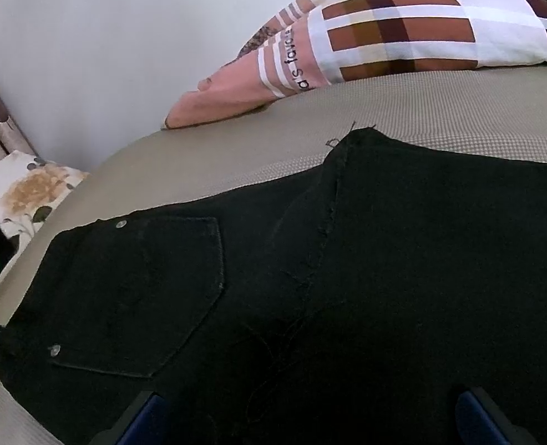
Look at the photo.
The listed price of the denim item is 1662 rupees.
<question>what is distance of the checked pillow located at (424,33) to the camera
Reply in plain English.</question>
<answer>The checked pillow located at (424,33) appears at a camera distance of 33.5 cm.</answer>
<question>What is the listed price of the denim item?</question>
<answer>The listed price is 1662 rupees.</answer>
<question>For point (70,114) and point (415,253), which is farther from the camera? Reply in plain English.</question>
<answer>Of point (70,114) and point (415,253), the one with the larger depth is point (70,114).</answer>
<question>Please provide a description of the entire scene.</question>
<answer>A black denim item with a pocket, metal rivets and loose threads is spread over a beige, finely patterned surface. Behind it lies a pink, brown and white checked pillow or cloth, and a floral fabric is partly visible at the left edge. Dark blue tips, apparently belonging to a gripper, appear along the bottom of the picture.</answer>
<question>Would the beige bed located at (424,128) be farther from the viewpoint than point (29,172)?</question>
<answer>No.</answer>
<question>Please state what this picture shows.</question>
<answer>The picture shows a black denim item with a stitched pocket lying on a beige padded surface, with a checked pillow or cloth behind it.</answer>
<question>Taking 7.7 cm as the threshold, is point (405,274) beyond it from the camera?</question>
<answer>Yes.</answer>
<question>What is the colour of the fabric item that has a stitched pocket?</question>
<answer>Black</answer>
